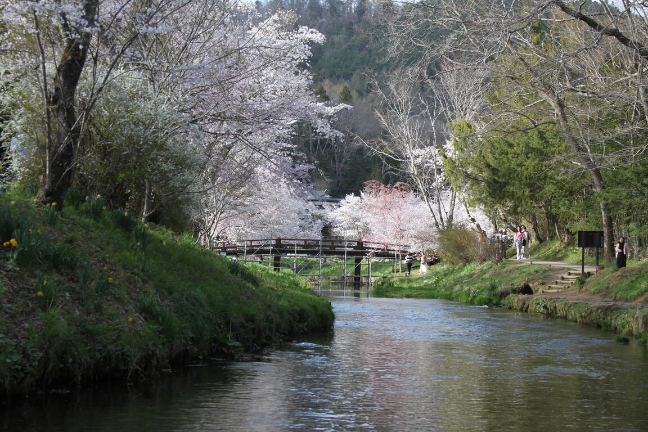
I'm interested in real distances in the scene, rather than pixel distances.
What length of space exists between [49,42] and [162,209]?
6.01 metres

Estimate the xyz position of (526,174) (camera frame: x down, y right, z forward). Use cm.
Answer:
(-198, 954, 3228)

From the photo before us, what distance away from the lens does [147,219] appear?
54.5ft

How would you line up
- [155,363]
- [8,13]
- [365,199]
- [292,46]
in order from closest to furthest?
[155,363] < [8,13] < [292,46] < [365,199]

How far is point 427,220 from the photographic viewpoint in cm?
4647

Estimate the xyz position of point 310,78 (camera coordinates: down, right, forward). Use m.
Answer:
(-4.82, -0.46, 24.00)

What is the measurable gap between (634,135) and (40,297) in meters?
20.7

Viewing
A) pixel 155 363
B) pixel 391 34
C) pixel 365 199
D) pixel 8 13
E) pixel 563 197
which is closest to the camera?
pixel 155 363

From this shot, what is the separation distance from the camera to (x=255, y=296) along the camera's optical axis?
1320 cm

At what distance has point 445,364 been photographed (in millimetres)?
11000

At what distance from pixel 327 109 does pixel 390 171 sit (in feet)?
138

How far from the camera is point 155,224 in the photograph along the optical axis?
1581cm

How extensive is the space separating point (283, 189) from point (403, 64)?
48.1ft

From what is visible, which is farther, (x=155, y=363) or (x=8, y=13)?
(x=8, y=13)

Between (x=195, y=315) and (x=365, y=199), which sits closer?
(x=195, y=315)

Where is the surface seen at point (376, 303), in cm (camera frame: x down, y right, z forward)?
(334, 198, 2609)

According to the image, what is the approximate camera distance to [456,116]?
37156mm

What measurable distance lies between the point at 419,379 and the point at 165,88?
9.56 metres

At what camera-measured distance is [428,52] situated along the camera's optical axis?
1753 centimetres

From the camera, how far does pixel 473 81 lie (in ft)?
63.2

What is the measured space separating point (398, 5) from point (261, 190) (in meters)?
14.2

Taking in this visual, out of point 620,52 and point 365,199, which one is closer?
point 620,52

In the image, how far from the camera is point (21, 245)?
8.20 metres
